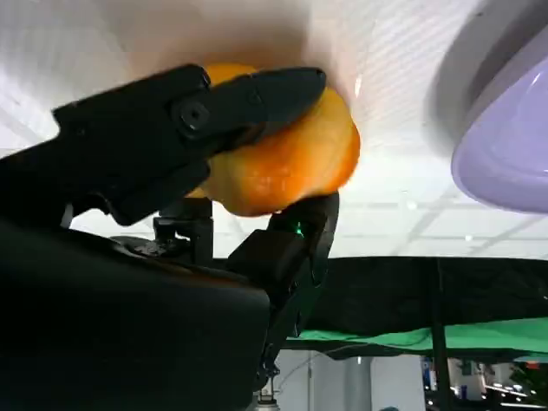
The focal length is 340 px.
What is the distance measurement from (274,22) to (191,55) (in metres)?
0.04

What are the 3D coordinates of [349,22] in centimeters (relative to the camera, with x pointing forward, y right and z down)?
(11.6, 2.6, -6.2)

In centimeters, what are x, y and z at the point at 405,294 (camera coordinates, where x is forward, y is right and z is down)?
(66.9, 25.9, 17.6)

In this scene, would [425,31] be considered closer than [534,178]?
Yes

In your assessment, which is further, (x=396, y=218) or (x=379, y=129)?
(x=396, y=218)

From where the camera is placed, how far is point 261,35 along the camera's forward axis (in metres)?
0.12

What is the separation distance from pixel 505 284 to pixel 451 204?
0.52 m

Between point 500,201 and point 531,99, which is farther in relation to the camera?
point 500,201

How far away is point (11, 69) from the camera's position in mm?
140

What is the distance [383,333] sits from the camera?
2.153 feet

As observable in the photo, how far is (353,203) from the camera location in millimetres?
261

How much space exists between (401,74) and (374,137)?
0.04 meters

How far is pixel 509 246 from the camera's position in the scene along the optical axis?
13.93 inches

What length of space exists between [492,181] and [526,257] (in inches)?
11.11

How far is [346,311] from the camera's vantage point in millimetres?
676

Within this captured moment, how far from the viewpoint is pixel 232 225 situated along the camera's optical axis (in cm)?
34.4

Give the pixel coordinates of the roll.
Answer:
(290, 162)

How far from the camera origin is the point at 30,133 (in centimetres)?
18.3
